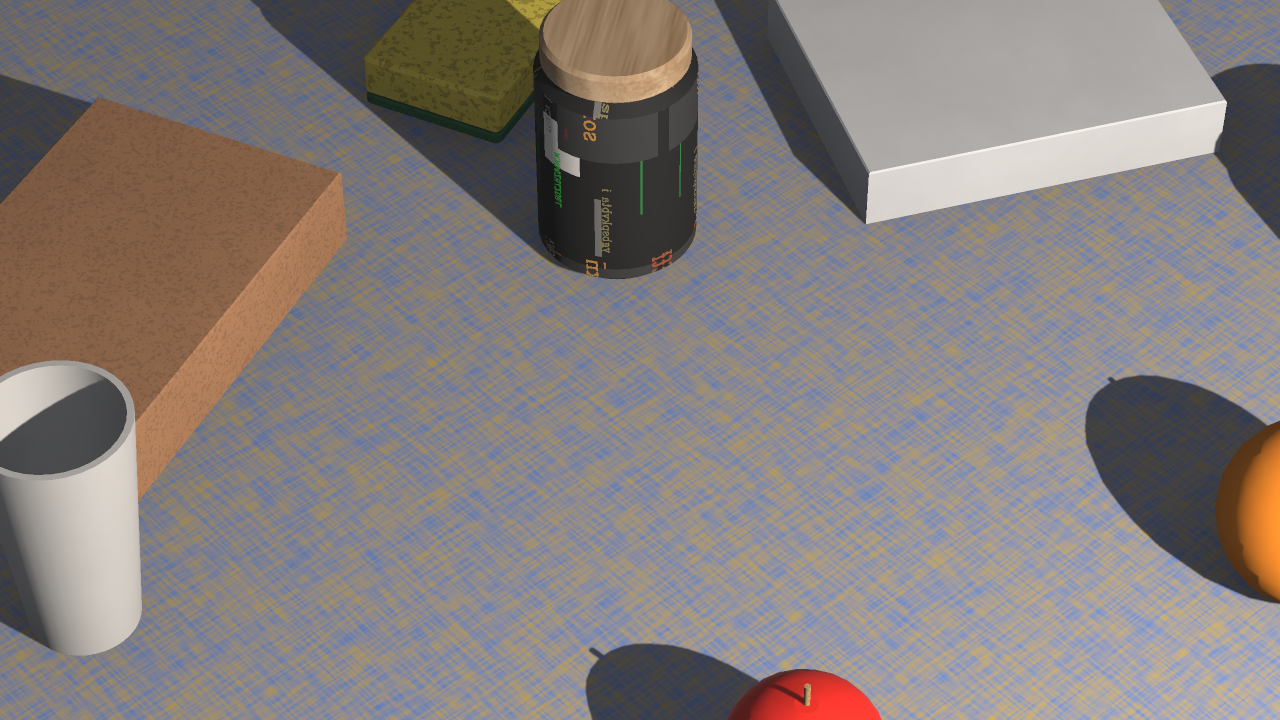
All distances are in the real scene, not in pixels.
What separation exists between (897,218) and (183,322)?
13.35 inches

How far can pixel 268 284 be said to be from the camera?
142.1cm

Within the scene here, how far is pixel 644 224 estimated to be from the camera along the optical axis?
1.437 m

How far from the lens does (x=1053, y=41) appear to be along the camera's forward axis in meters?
1.538

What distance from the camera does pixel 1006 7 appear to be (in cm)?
155.7

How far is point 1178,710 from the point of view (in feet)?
4.210

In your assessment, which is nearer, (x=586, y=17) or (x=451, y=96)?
(x=586, y=17)

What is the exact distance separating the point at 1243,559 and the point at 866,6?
1.273ft

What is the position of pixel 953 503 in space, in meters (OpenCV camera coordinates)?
(0.133, 0.061, 1.365)

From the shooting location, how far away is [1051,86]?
1.513m

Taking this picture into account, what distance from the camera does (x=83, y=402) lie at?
1274 mm

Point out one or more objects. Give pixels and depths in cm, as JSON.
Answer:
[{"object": "jar", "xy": [616, 135], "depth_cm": 139.8}]

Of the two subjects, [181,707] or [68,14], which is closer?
[181,707]

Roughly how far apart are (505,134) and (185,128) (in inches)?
6.13

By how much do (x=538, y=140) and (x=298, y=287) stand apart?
0.129 m

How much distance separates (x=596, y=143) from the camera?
4.601 feet

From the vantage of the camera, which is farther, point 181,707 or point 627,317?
point 627,317

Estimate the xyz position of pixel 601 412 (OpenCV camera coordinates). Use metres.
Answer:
(-0.017, 0.023, 1.404)
